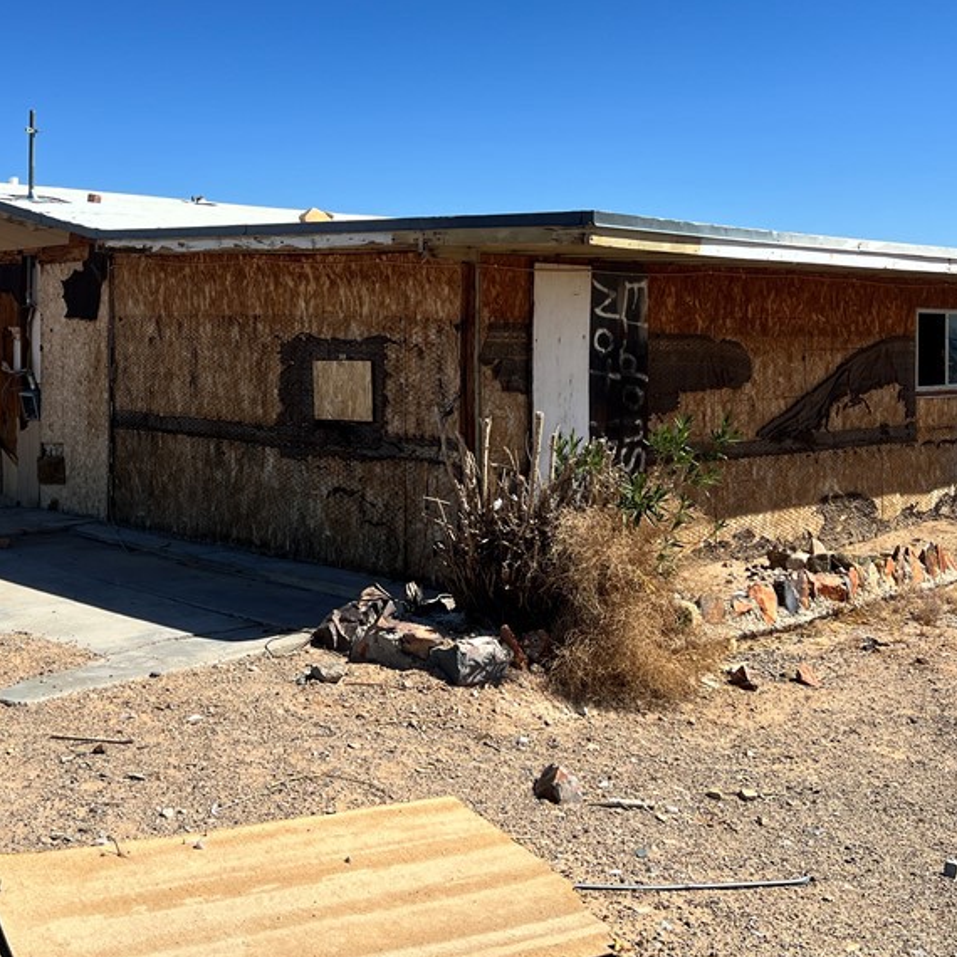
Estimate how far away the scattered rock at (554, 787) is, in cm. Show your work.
Opposite edges: (531, 789), (582, 789)
Physical size: about 20.5 cm
Size in the image = 582 - 531 = 51 px
Focal length: about 1220 px
Depth = focal length * physical size / size in the image = 1220 * 20.5 / 51 = 490.4 cm
